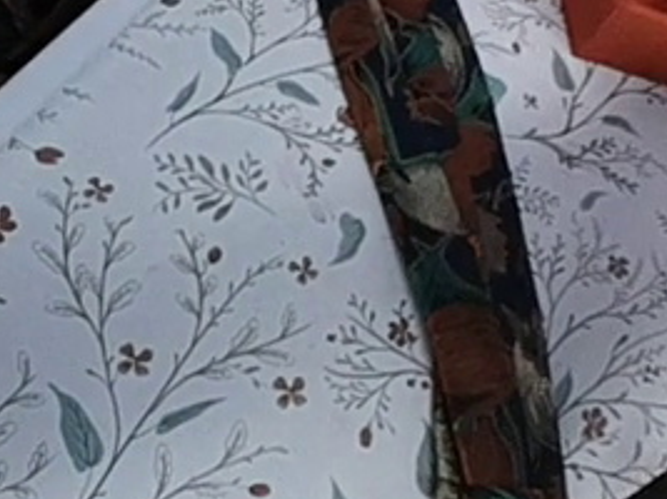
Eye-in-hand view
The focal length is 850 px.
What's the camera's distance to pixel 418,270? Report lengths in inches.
14.5
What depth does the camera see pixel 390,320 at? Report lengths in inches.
14.4
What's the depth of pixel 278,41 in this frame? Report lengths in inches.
16.3
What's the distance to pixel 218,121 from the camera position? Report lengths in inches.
15.0
